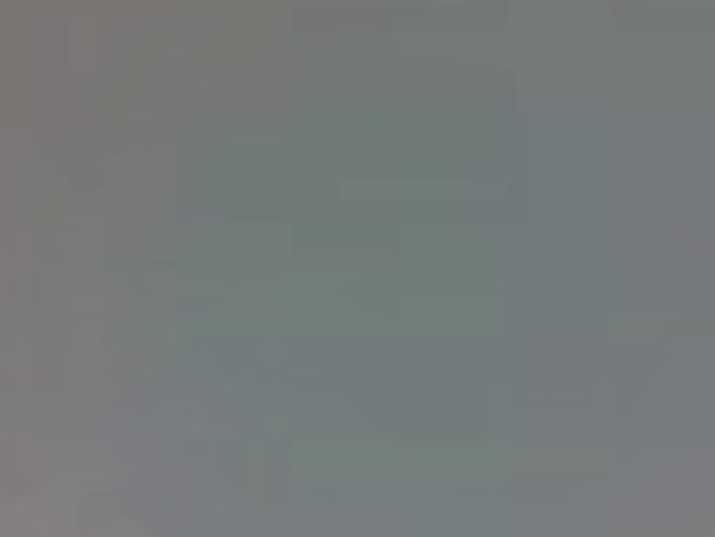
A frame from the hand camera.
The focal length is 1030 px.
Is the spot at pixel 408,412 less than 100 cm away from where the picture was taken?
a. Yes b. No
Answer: a
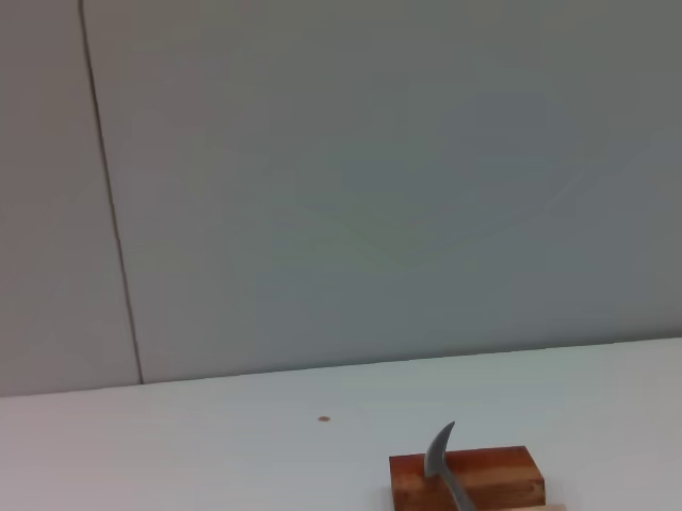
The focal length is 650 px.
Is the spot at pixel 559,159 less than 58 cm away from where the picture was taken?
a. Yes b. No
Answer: a
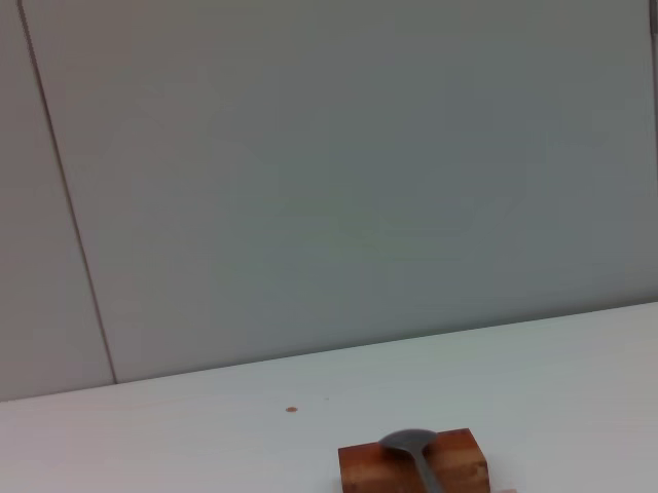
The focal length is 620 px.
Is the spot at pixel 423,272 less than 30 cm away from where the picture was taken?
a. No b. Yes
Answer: a
